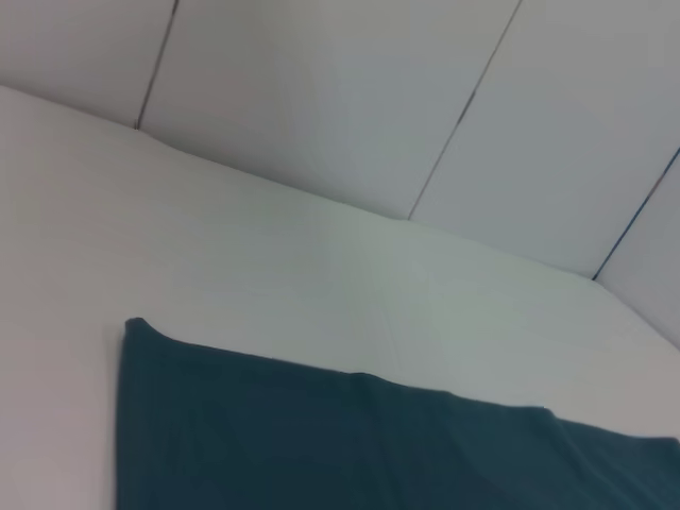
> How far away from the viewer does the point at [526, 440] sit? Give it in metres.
It's roughly 0.516 metres from the lens.
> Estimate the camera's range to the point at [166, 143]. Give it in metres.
The point at [166, 143] sits about 0.799 metres away.
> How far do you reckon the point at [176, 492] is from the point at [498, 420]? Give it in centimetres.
Approximately 29.0 centimetres.
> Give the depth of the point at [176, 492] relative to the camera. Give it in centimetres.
Maybe 33.0 centimetres.
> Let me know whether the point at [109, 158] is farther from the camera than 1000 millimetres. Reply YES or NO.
NO.
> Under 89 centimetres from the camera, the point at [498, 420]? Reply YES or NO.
YES.
